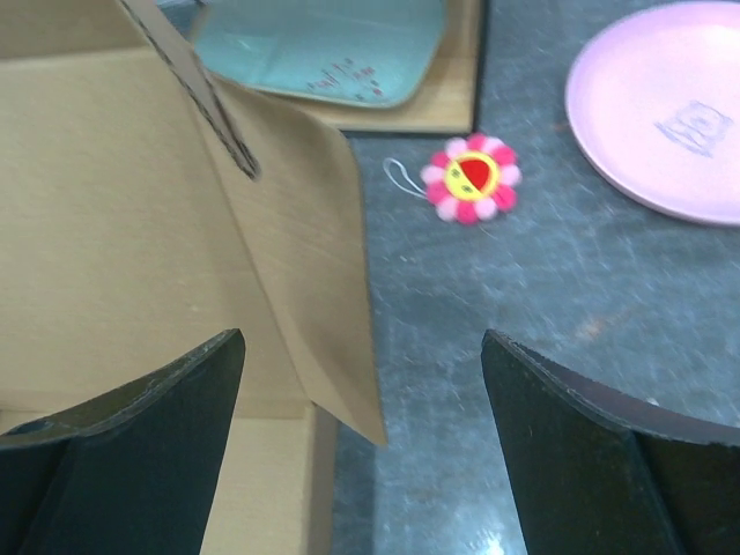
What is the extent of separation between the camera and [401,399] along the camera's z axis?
0.294m

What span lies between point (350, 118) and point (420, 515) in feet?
0.976

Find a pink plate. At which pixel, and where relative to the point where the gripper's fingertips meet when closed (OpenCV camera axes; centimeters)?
[672,104], offset (23.7, -15.5, 19.6)

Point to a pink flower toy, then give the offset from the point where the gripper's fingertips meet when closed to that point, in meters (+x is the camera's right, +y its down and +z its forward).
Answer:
(471, 178), offset (0.077, -0.094, 0.182)

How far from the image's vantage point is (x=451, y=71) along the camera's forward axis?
1.241ft

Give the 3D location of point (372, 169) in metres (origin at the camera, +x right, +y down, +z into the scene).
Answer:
(0.004, -0.089, 0.369)

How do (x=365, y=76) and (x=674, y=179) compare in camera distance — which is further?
(x=365, y=76)

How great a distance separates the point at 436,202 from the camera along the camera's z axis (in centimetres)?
33.9

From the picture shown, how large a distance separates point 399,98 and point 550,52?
0.155 metres

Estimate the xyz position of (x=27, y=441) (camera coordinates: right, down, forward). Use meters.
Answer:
(-0.050, 0.024, 0.066)

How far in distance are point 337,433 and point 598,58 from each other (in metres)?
0.345

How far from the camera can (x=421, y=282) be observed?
32.4 centimetres

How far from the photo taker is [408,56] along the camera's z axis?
1.209 feet

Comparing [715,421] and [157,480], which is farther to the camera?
[715,421]

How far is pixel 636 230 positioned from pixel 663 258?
0.084 feet

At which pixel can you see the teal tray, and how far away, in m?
[324, 46], 0.396 m

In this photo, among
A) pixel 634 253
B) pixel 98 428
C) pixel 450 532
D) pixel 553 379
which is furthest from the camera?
pixel 634 253

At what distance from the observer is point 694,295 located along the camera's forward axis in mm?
292

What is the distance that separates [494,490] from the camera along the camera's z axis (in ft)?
0.870

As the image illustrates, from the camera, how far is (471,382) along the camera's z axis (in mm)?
292
